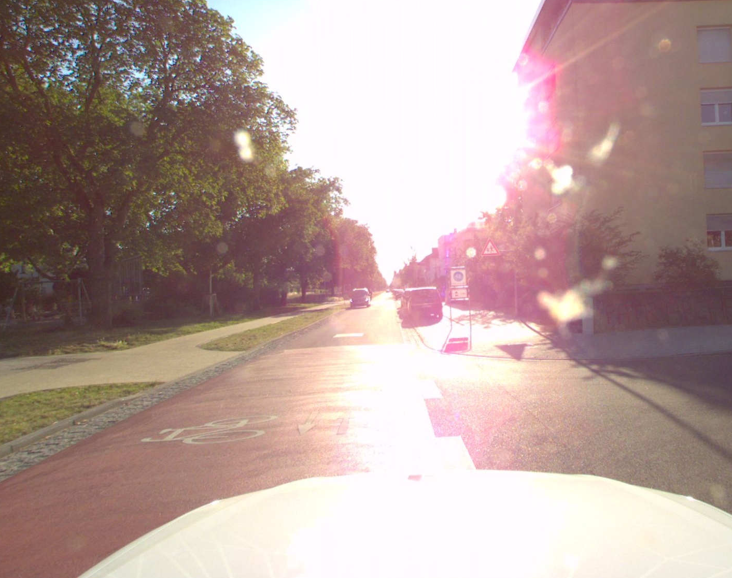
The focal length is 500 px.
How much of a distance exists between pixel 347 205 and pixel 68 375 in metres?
44.3

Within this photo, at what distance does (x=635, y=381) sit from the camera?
704 centimetres

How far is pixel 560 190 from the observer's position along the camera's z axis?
2328 centimetres

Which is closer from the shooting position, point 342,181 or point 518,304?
point 518,304

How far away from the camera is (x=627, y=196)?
2023 centimetres

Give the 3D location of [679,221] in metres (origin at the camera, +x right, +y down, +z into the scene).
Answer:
(13.62, -2.89, 19.94)

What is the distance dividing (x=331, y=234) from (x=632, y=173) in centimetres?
3756

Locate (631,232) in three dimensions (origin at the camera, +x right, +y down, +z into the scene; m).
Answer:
(11.51, -2.40, 20.21)

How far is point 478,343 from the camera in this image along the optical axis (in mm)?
13120

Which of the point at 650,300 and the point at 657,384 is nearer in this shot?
the point at 657,384

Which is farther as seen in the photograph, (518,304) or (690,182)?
(518,304)

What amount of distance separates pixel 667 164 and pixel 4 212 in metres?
24.7

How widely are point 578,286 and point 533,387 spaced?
1228 cm

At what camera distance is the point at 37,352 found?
14843 mm

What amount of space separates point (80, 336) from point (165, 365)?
7.31m

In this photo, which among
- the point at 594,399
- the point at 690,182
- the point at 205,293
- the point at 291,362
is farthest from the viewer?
the point at 205,293

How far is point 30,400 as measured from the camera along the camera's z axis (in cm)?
882

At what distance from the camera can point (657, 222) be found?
20.1m

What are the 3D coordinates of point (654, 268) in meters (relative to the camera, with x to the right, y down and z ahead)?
(12.49, -0.87, 20.10)

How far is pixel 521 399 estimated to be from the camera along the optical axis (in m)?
6.39

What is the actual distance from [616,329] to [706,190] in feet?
39.2

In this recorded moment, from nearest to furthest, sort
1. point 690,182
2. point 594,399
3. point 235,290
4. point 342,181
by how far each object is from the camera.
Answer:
point 594,399 → point 690,182 → point 235,290 → point 342,181

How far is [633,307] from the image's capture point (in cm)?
1266
